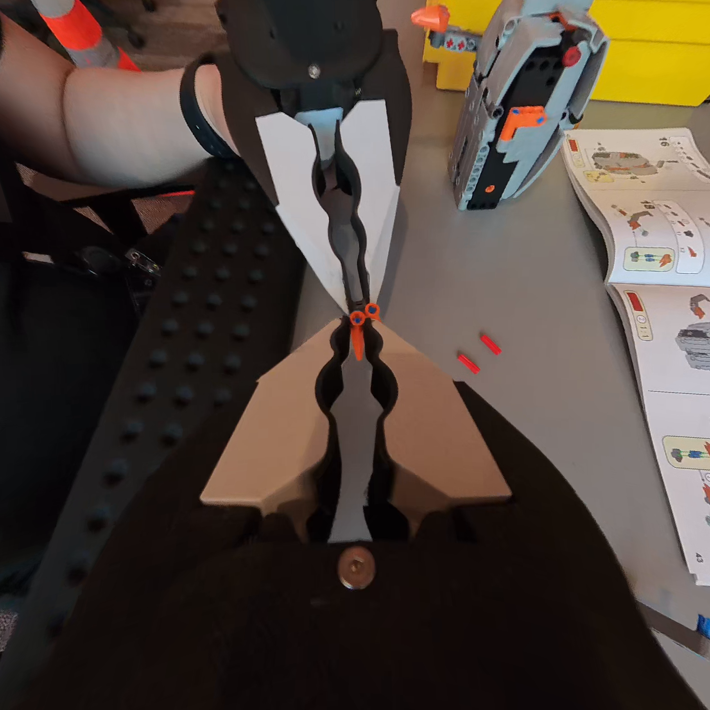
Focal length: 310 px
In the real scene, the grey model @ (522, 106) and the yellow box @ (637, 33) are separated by 0.202 meters, point to point.
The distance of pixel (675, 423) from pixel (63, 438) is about 0.403 meters.
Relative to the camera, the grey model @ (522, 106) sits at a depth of 0.190 meters.
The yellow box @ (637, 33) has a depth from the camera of 0.261 meters.
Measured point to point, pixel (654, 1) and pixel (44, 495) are 0.599 meters apart.
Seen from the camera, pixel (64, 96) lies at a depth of 0.281 meters.
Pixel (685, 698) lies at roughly 0.041 meters from the camera.
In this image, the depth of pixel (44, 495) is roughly 0.230 meters.
